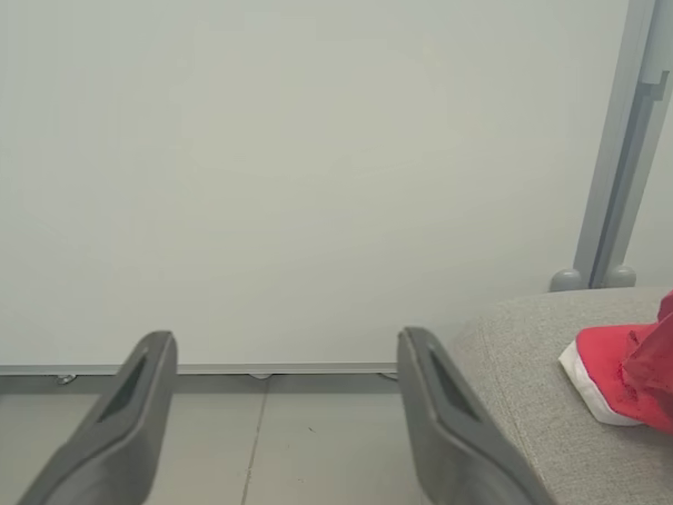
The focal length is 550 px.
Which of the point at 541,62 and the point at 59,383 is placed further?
the point at 59,383

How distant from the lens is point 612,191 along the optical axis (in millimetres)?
770

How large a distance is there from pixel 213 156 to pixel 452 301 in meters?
0.407

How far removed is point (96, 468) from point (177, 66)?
0.675 meters

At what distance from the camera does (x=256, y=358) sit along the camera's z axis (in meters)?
0.869

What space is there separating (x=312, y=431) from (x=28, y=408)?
0.499 meters

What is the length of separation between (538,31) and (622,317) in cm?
37.1

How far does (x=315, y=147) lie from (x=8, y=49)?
39.9 centimetres

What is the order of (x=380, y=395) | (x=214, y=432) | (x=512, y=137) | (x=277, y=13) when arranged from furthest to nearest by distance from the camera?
(x=380, y=395)
(x=214, y=432)
(x=512, y=137)
(x=277, y=13)

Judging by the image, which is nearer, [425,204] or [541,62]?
[541,62]

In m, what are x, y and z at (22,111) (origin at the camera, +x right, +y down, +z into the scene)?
(-0.407, -0.184, 0.688)

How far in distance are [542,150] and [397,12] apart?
10.01 inches

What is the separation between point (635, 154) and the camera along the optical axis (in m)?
0.746

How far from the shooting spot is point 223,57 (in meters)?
0.672

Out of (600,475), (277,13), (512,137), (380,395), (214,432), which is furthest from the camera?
(380,395)

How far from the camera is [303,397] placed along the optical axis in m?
0.919

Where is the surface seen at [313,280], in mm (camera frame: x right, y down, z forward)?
(-35, 44, 811)

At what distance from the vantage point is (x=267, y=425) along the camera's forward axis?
0.856 m

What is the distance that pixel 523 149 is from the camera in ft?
2.421

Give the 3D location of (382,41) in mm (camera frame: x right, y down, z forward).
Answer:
(52, -246, 674)

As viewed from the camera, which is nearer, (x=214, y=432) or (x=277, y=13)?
(x=277, y=13)

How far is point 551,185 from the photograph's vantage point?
761 millimetres

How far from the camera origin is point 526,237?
2.599 ft
